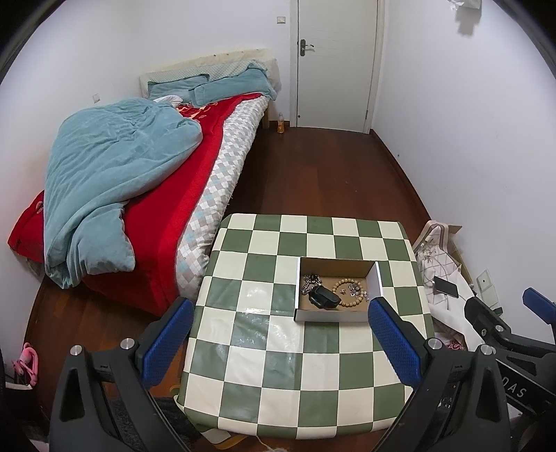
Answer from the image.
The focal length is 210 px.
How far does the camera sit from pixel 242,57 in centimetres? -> It's about 150.3 centimeters away.
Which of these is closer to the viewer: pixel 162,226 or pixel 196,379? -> Pixel 196,379 is closer.
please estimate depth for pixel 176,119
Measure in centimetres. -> About 76.9 centimeters.
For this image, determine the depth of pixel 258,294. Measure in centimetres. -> The camera is 46.0 centimeters from pixel 258,294.
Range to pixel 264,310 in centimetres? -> 43.6 centimeters or so.
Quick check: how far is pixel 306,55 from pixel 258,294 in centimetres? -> Around 216.5 centimeters, point to point.
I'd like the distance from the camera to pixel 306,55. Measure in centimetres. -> Looks like 150.6 centimeters.
